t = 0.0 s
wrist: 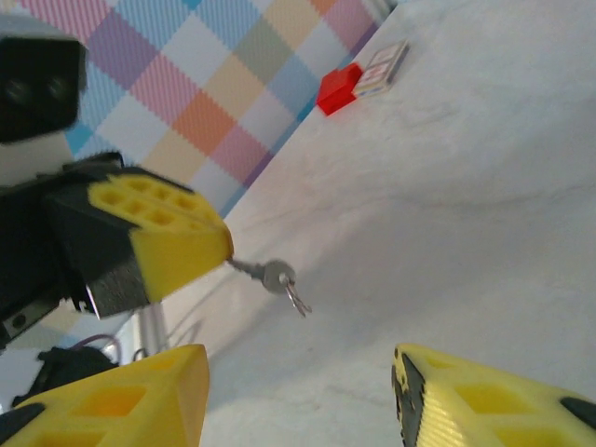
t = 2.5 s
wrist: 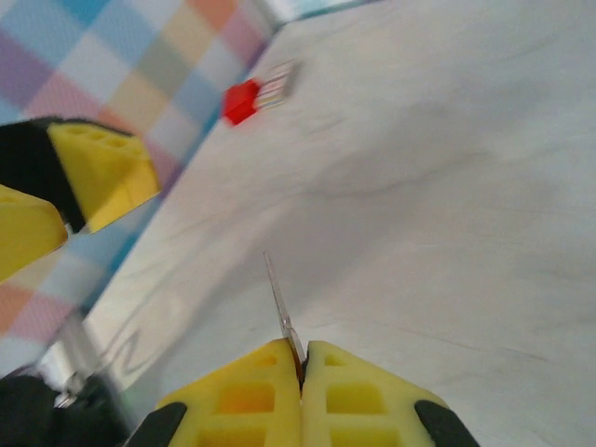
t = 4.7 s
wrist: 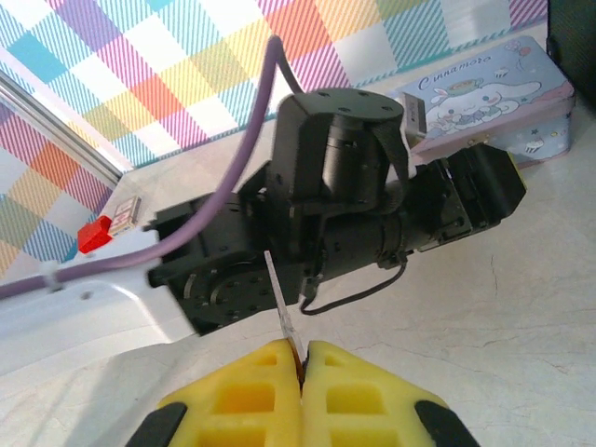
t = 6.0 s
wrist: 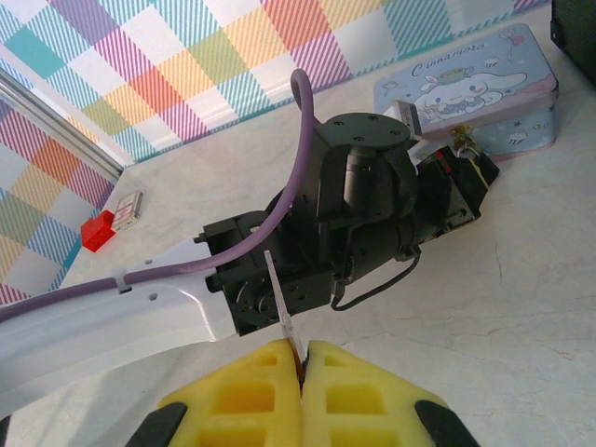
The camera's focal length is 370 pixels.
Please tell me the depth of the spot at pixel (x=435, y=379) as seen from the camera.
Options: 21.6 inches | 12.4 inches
12.4 inches
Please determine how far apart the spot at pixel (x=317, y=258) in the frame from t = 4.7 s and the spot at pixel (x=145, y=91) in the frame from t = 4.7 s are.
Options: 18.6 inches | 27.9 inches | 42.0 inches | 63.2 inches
27.9 inches
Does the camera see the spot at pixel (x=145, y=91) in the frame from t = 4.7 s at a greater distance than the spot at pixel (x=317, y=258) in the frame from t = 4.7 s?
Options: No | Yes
Yes
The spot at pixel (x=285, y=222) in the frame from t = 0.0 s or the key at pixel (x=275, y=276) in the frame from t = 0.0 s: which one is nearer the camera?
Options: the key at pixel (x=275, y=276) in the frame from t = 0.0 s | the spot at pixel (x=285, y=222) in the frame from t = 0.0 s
the key at pixel (x=275, y=276) in the frame from t = 0.0 s
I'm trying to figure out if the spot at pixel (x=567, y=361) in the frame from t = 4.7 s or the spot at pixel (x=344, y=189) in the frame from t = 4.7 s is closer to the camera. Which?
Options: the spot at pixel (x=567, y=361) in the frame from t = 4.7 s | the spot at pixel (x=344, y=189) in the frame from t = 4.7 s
the spot at pixel (x=344, y=189) in the frame from t = 4.7 s
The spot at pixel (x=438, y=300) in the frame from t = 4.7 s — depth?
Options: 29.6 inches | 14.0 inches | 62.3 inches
14.0 inches
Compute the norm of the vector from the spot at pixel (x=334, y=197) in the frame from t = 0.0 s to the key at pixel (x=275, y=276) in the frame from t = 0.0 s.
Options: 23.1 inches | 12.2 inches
12.2 inches
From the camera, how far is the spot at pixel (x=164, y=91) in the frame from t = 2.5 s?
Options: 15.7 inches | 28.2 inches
28.2 inches
